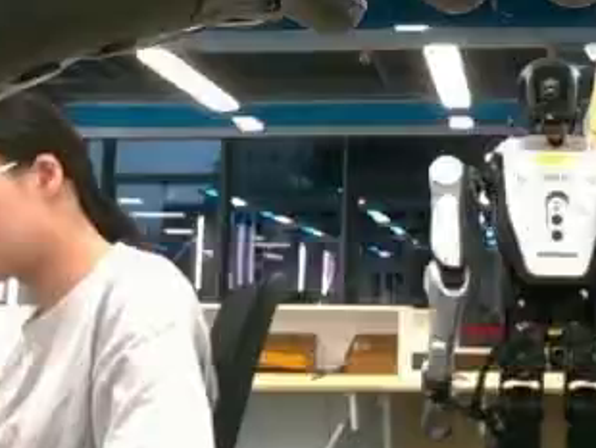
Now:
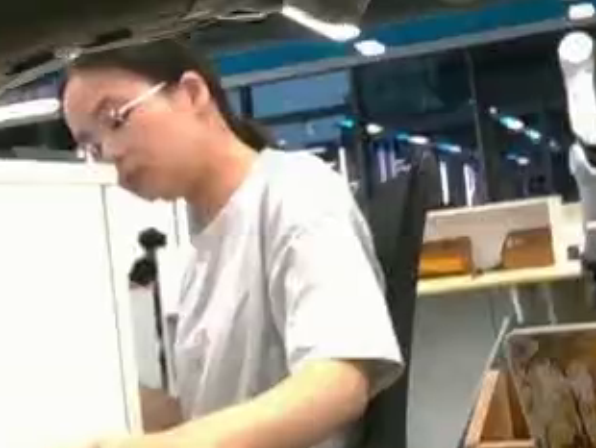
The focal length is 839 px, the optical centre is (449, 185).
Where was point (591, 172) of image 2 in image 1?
[444, 292]
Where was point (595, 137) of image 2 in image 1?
[452, 258]
